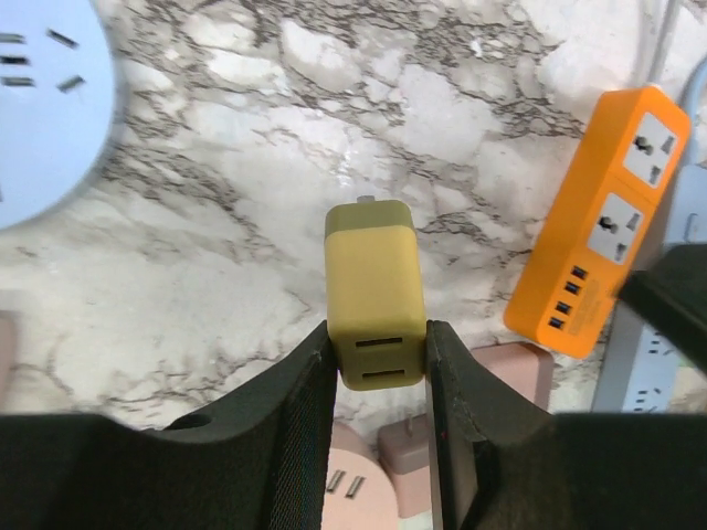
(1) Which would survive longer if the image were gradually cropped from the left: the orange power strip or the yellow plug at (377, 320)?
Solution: the orange power strip
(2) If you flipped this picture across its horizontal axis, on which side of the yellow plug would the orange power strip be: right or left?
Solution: right
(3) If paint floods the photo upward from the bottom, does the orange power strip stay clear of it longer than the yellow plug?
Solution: yes
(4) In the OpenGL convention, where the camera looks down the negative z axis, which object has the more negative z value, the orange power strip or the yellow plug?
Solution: the orange power strip
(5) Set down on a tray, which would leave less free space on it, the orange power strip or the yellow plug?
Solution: the orange power strip
